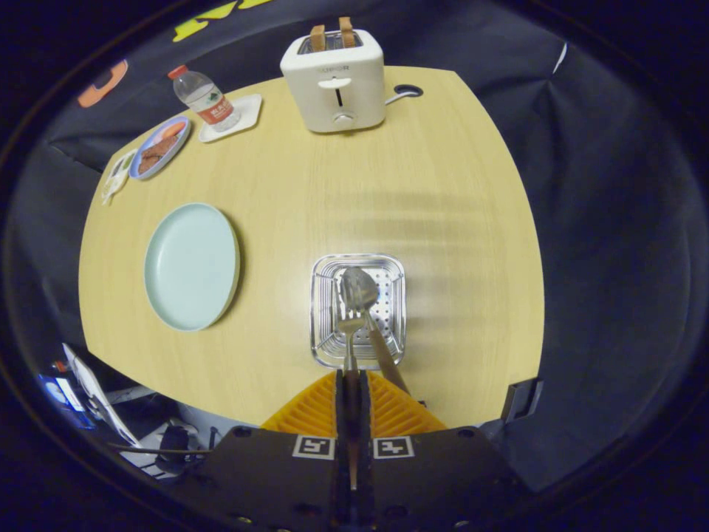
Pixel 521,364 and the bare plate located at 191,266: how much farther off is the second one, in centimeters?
7.2
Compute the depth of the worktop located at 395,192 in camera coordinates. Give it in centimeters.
29.6
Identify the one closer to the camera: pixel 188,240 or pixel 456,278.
pixel 456,278
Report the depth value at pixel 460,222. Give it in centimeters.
28.0
